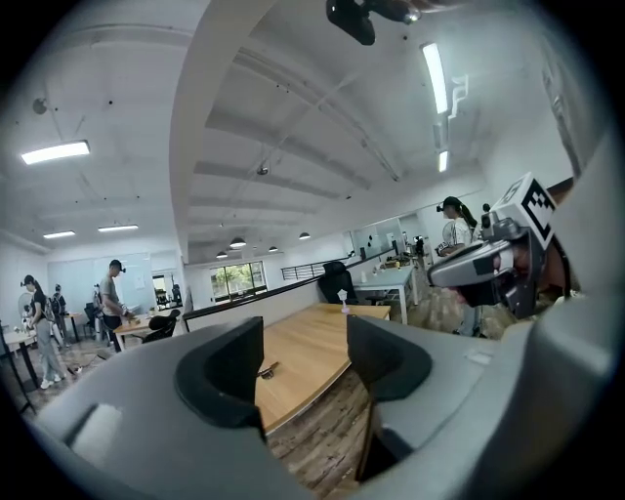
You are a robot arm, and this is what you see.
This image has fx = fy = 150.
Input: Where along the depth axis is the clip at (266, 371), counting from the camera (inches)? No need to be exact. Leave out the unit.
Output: 22
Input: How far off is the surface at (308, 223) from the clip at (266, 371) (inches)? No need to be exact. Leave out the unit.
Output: 282
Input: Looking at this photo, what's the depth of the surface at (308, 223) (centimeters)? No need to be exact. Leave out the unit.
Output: 747
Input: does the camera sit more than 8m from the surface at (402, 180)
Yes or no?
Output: no
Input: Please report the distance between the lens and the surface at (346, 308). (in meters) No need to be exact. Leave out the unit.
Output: 1.20
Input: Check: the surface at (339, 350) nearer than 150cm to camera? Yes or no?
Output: yes
